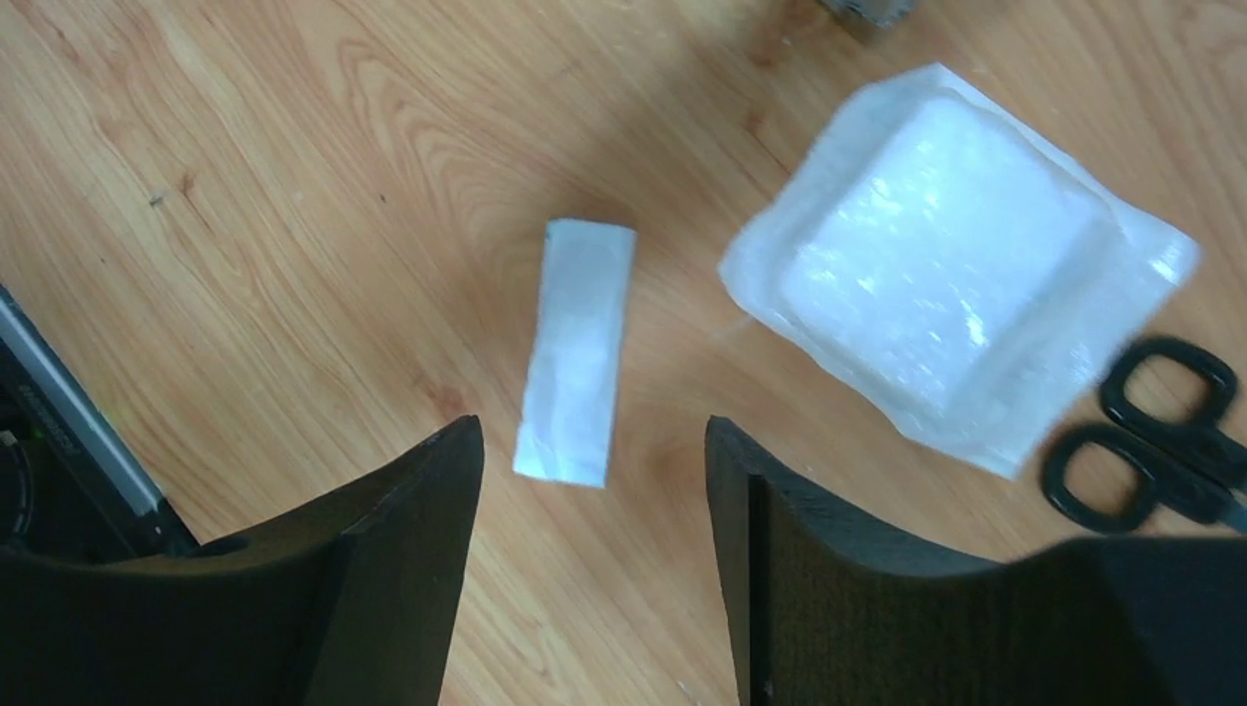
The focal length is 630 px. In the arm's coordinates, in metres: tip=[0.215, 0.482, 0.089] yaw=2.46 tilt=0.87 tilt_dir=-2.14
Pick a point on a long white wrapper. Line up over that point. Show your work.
Long white wrapper: pixel (586, 264)
Where the gripper would land: (628, 406)
Error right in the image ≈ -0.014 m
Error up in the image ≈ 0.048 m
Image right, in the arm's axes = (cos(yaw), sin(yaw)) = (cos(2.46), sin(2.46)) = (-0.777, 0.630)
Image up, in the arm's axes = (-sin(yaw), cos(yaw)) = (-0.630, -0.777)
Move = error right × image right + error up × image up = -0.014 × (-0.777, 0.630) + 0.048 × (-0.630, -0.777) = (-0.019, -0.046) m
New position = tip + move = (0.215, 0.482) + (-0.019, -0.046) = (0.196, 0.436) m
Distance to move = √((-0.019)² + (-0.046)²) = 0.050 m
Already lined up (within 0.02 m)? 0.050 ≥ 0.02, so no
